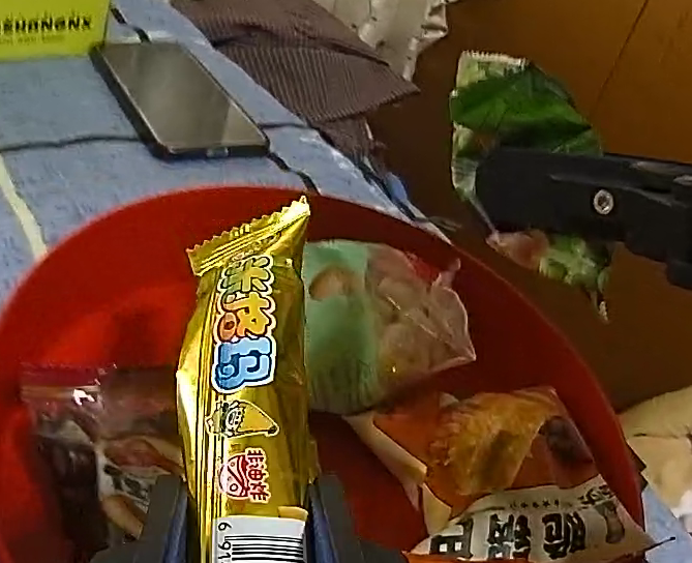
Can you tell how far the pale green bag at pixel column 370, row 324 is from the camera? 205 millimeters.
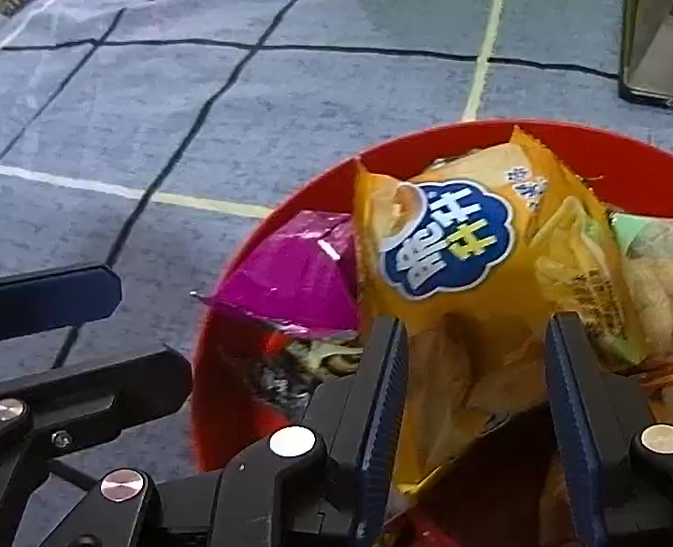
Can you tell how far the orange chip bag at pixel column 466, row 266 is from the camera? 136 millimeters.
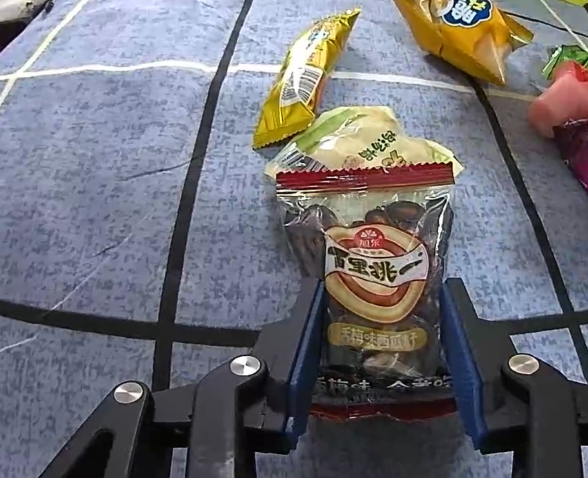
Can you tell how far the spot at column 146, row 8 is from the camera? 266 millimeters.
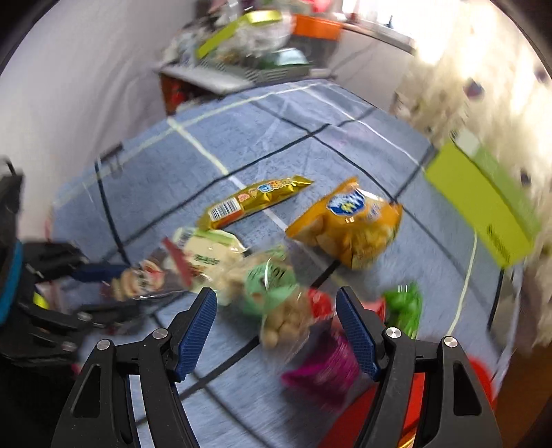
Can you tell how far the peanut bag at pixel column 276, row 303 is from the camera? 143 millimeters.
